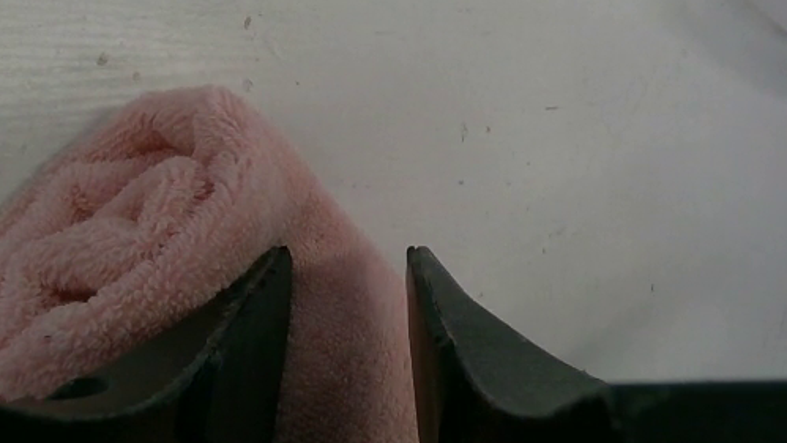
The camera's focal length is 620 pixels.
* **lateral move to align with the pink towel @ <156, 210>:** left: 0.04 m
